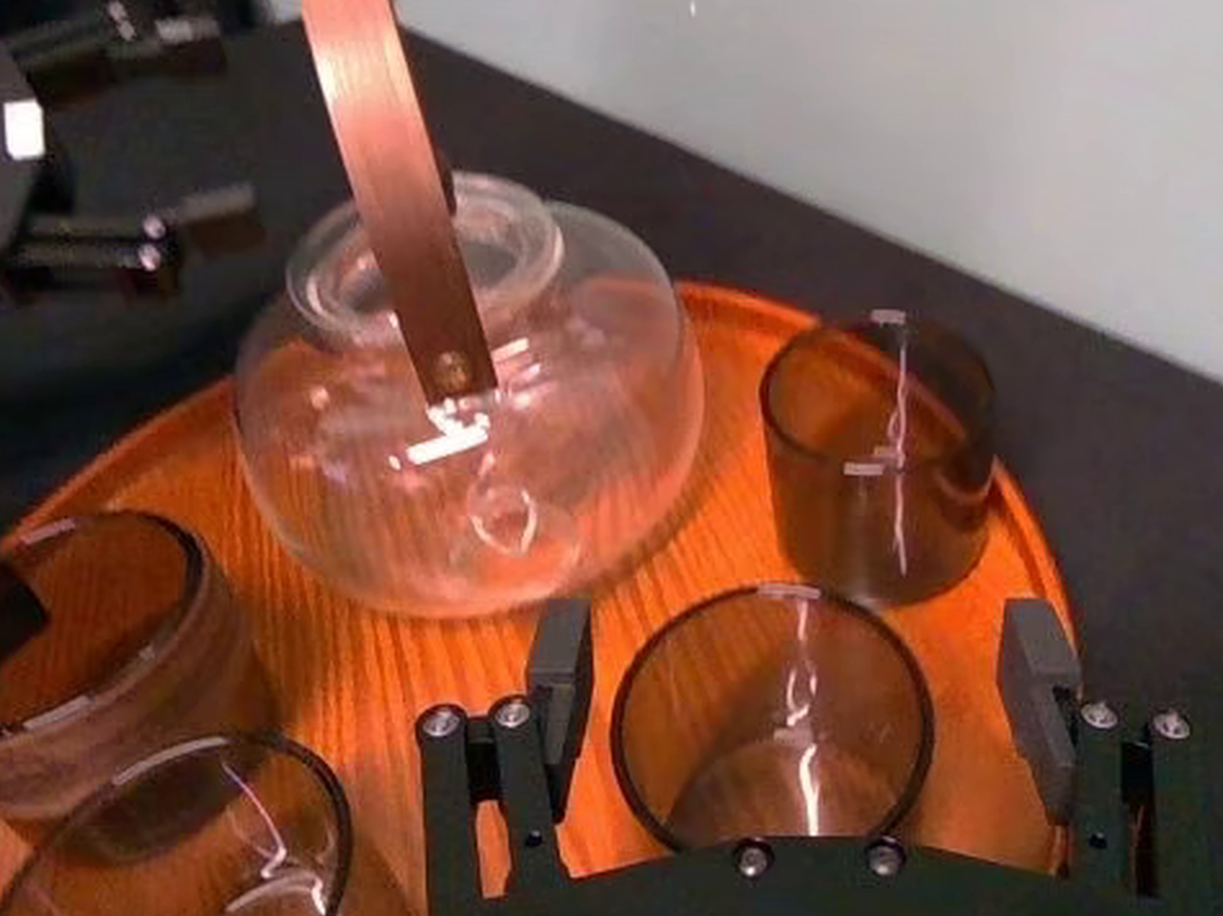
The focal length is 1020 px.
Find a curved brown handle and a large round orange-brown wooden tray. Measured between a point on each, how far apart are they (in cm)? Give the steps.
Curved brown handle: at (352, 27), depth ≈ 22.0 cm
Large round orange-brown wooden tray: at (357, 672), depth ≈ 29.2 cm
Difference across the image ≈ 16.8 cm
Depth difference = 29.2 - 22.0 = 7.2 cm
Straight-line distance = √(difference across the image² + depth difference²) = √(16.8² + 7.2²) = 18.3 cm
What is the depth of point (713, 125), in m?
0.54
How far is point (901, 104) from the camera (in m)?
0.43
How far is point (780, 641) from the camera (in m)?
0.23
